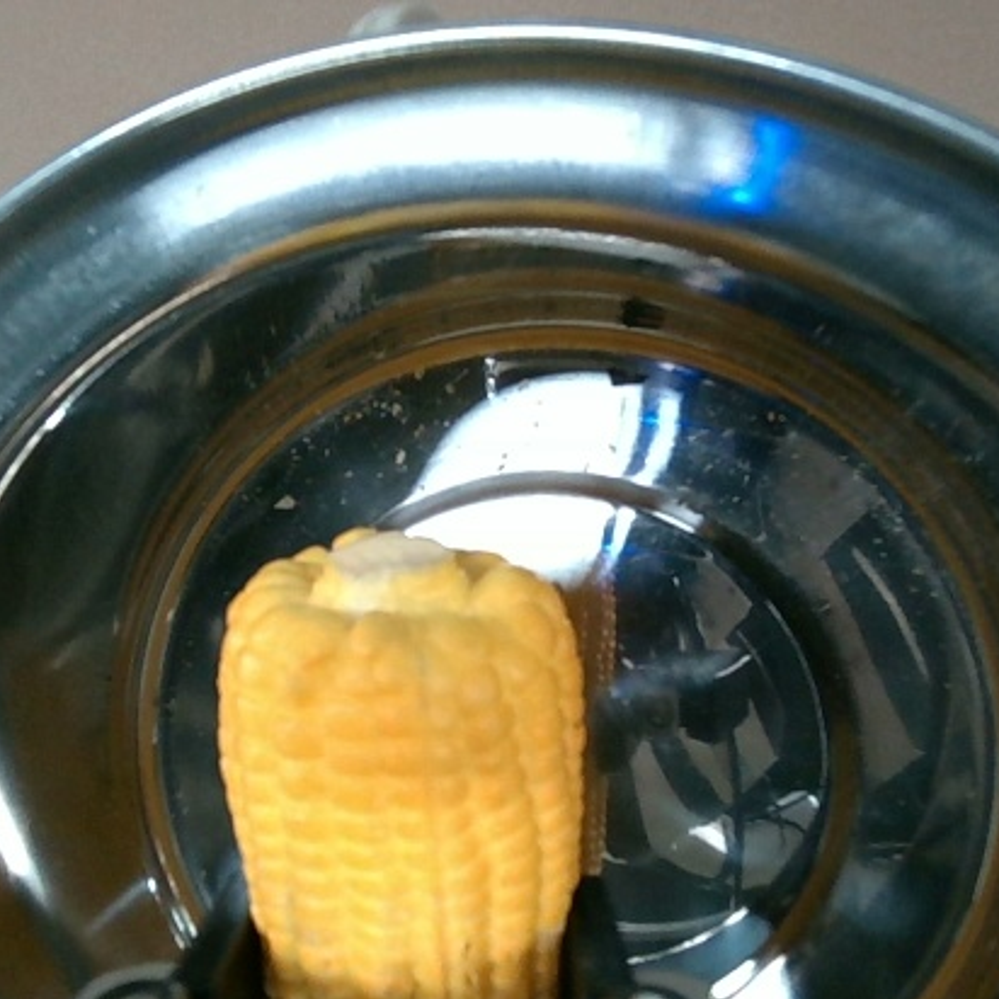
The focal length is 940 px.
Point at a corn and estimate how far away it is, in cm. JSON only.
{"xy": [401, 677], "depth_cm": 11.4}
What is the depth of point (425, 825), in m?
0.117
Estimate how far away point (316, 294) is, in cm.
15.0
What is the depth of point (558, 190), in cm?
12.3
